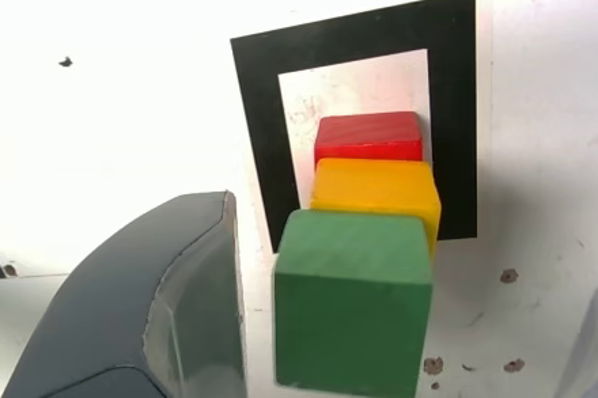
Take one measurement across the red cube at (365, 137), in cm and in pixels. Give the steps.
Physical size ≈ 3.9 cm
Edges: (316, 139), (422, 135)
Apparent size = √((422 - 316)² + (139 - 135)²) = 106 px
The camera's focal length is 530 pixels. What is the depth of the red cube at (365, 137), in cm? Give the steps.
Depth = focal length × physical size / apparent size = 530 × 3.9 / 106 = 19.5 cm
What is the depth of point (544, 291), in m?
0.252
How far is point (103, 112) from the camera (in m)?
0.258
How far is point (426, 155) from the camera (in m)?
0.234
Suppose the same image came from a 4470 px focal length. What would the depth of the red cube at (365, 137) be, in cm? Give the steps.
Depth = focal length × physical size / apparent size = 4470 × 3.9 / 106 = 164.5 cm
